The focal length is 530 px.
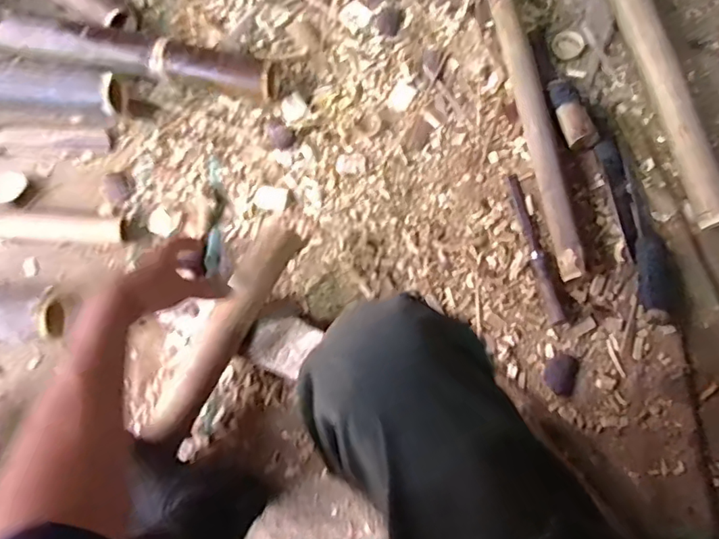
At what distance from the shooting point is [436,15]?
2.835ft

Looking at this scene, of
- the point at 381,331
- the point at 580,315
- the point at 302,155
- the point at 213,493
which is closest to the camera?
the point at 381,331

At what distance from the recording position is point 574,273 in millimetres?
703

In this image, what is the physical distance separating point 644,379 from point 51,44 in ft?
3.20

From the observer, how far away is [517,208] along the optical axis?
77.4cm

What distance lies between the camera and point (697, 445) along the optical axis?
65.7 centimetres

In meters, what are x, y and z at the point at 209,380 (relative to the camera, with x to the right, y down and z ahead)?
(-0.182, 0.137, 0.660)

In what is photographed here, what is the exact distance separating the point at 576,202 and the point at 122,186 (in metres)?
0.67

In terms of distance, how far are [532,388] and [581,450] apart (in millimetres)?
98

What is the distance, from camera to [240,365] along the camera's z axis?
721 mm

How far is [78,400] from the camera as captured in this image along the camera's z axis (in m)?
0.39

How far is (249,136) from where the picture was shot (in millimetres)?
828

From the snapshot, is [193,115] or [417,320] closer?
[417,320]

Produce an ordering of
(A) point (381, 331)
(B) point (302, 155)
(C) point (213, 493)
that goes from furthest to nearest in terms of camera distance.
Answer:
(B) point (302, 155) → (C) point (213, 493) → (A) point (381, 331)

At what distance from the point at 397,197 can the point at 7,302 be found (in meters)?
0.53

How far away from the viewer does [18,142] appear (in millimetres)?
843

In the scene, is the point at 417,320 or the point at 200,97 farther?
the point at 200,97

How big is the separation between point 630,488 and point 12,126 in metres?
1.01

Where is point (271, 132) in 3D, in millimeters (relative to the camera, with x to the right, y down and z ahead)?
(-131, -205, 824)

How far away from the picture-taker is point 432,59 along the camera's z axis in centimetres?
84.5

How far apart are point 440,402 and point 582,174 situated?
0.58 m

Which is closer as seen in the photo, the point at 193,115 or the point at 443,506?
the point at 443,506

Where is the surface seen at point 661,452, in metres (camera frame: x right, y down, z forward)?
(0.397, 0.240, 0.656)
